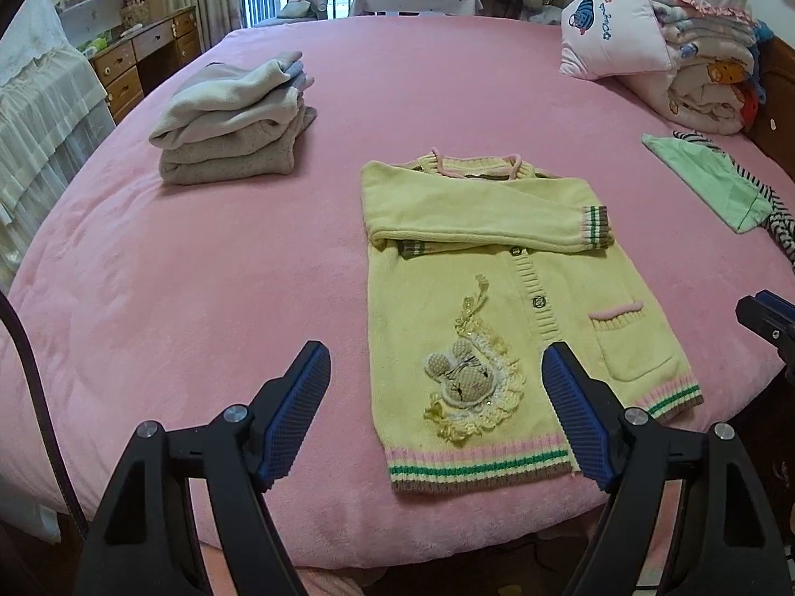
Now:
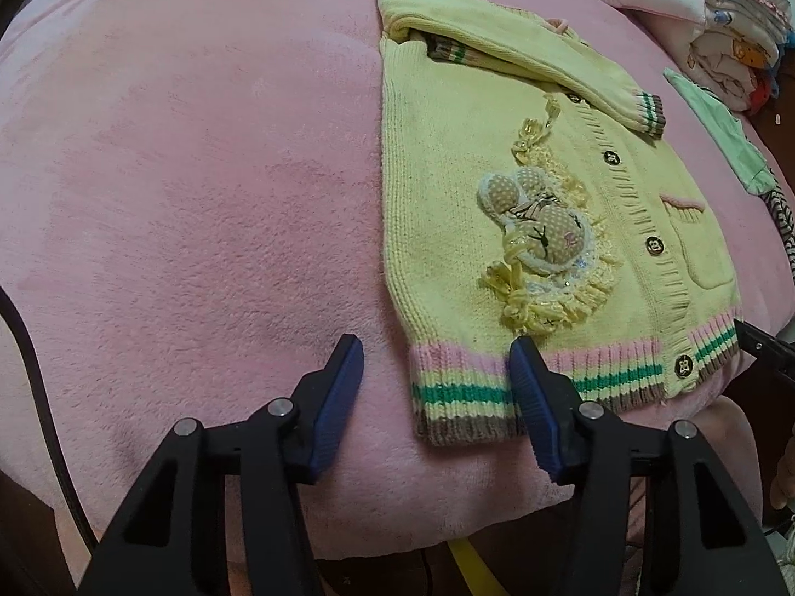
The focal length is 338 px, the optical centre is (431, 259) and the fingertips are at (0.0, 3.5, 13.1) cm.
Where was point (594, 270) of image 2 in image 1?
[502, 398]
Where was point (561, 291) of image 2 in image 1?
[477, 415]
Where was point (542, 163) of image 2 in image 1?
[475, 329]
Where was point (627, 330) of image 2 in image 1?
[531, 431]
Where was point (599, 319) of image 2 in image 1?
[506, 427]
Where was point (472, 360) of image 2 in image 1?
[415, 455]
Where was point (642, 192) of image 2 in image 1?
[570, 318]
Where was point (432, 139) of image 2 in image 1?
[397, 336]
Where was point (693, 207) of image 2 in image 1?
[624, 312]
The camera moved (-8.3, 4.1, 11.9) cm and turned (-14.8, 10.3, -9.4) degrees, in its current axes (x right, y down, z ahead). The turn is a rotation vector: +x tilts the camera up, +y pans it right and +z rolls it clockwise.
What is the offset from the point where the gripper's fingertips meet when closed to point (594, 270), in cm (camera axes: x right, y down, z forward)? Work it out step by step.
In image 1: (502, 398)
Lens distortion: small
With the camera's turn undone = (502, 398) rotated by (14.8, -10.3, 9.4) degrees = (423, 307)
Shift in x = 423 - 594 = -171 px
Pixels from centre = 423 - 431 = -8 px
Depth = (focal length * move right - pixels from centre * move ahead) / shift = (338 * (-8.3) - (-8) * 11.9) / (-171) = (-2805.4 - (-95.2)) / (-171) = -2710.2 / (-171) = 15.8 cm
Right of the camera ~ 8.3 cm
Down from the camera ~ 0.6 cm
Offset = (right, down, depth) - fingertips = (8.3, 0.6, 15.8) - (0.0, 3.5, 13.1) = (8.3, -2.9, 2.7) cm
If I closed now, would that point be between the fingertips? no
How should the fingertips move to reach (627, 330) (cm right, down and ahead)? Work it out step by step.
In image 1: (531, 431)
Lens distortion: too large to triangulate
Depth by eye ~ 14.5 cm
Right of the camera ~ 9.7 cm
Down from the camera ~ 3.5 cm
Offset = (right, down, depth) - fingertips = (9.7, 3.5, 14.5) - (0.0, 3.5, 13.1) = (9.7, 0.0, 1.4) cm
If I closed now, would that point be between the fingertips? no
